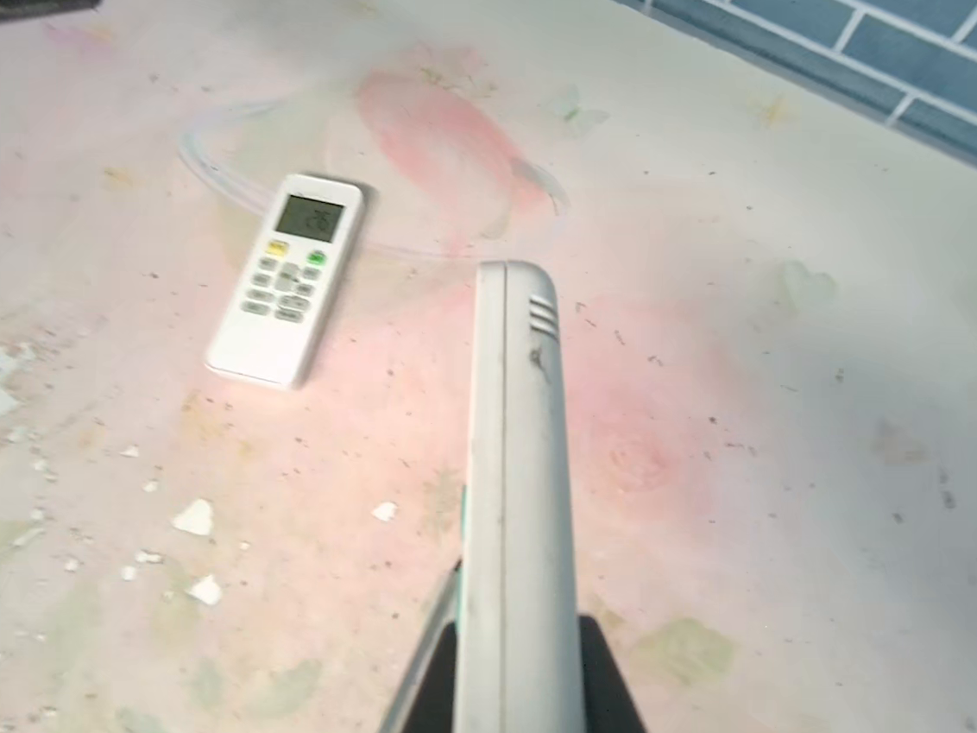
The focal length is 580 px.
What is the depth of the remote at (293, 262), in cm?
35.0
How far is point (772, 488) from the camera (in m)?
0.327
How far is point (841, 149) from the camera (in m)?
0.423
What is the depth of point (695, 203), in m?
0.402
